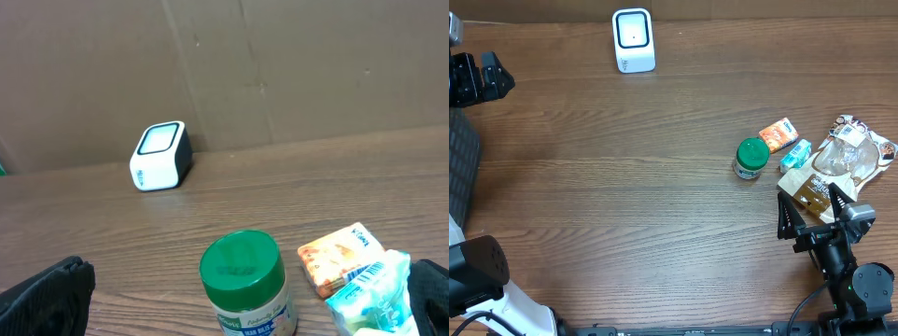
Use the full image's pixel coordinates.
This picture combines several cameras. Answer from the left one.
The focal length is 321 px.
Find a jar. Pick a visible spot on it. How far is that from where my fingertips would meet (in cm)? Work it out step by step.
Where the fingertips would meet: pixel (255, 274), depth ≈ 9.5 cm
Jar: pixel (244, 281), depth ≈ 23.1 cm
Ahead = object depth - fingertip depth = 23.1 - 9.5 = 13.6 cm
Right of the fingertips ≈ -0.8 cm
Down from the fingertips ≈ 5.5 cm
Straight-line distance = √(ahead² + right² + down²) = √(13.6² + (-0.8)² + 5.5²) = 14.7 cm
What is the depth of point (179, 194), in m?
0.55
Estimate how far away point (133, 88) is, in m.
0.68
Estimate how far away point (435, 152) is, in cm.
48.1
